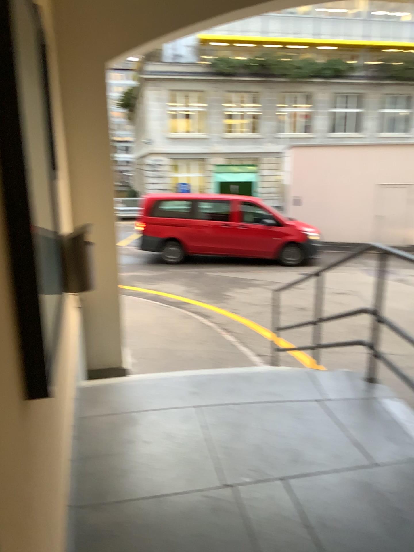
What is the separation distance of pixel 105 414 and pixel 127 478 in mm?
632

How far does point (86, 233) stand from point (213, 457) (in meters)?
2.96

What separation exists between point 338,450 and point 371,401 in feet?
1.99

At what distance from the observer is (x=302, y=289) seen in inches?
179

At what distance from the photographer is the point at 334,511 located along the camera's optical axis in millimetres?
1937

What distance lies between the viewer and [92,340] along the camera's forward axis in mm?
4840

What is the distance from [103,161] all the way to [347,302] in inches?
106

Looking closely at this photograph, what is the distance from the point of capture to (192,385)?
3070 mm

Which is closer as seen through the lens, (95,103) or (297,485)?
(297,485)

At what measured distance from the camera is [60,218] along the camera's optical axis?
3.04 m

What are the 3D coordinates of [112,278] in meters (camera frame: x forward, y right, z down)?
(4.89, -1.01, 0.09)

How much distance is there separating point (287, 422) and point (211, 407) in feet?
1.52

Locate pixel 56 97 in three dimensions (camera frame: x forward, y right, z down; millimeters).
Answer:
(3453, -1134, -1307)

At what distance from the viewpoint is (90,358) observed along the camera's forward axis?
4922 millimetres

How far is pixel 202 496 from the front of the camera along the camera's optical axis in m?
2.04

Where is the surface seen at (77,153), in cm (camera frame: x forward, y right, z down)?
(444, -125, -114)

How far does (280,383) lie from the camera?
3.09 meters

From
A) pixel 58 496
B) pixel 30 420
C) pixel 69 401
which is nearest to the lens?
pixel 30 420

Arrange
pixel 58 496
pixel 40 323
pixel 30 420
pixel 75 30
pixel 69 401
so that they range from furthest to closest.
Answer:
1. pixel 75 30
2. pixel 69 401
3. pixel 58 496
4. pixel 40 323
5. pixel 30 420

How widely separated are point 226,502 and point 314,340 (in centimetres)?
232

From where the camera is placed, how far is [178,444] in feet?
7.93
